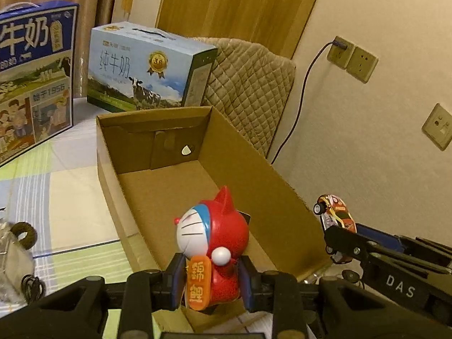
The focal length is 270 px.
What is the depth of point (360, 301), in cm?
7.7
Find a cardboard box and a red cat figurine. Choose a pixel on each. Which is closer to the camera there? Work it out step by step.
Cardboard box: pixel (149, 183), depth: about 48.3 cm
Red cat figurine: pixel (211, 229), depth: about 14.8 cm
Compare the depths: 14.8 < 48.3
Closer: red cat figurine
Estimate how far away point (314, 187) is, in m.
0.892
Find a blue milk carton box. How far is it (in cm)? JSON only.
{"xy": [14, 55], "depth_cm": 30.4}
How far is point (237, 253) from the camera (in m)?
0.153
